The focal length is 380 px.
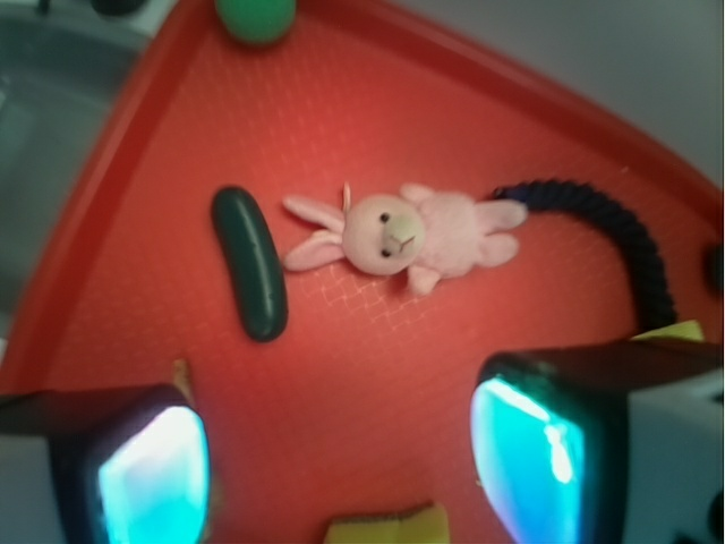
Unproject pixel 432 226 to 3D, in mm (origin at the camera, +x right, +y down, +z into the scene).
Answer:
(38, -22, 161)

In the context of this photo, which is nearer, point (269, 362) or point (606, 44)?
point (269, 362)

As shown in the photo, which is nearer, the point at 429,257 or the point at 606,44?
the point at 429,257

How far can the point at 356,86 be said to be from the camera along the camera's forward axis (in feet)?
0.63

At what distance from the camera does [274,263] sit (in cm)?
16.4

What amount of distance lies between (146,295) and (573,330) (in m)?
0.22

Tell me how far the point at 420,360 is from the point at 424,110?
5.19 inches

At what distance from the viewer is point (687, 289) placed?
0.708ft

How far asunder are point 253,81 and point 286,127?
3.0cm

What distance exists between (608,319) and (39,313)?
0.940 ft

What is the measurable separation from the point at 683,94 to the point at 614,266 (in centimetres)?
14.7

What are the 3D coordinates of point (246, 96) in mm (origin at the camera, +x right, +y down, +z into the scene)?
(-49, -91, 185)

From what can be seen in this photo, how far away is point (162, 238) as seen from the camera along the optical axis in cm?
17.5

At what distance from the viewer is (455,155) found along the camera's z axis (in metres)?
0.20

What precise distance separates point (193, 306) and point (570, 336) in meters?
0.20

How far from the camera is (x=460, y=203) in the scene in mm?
166

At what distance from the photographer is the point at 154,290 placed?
0.567 feet

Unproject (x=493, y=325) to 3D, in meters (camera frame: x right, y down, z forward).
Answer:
(0.078, 0.025, 0.194)

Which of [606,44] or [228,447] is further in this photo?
[606,44]

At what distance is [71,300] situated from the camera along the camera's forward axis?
165 mm

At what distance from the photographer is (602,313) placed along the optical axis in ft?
0.67
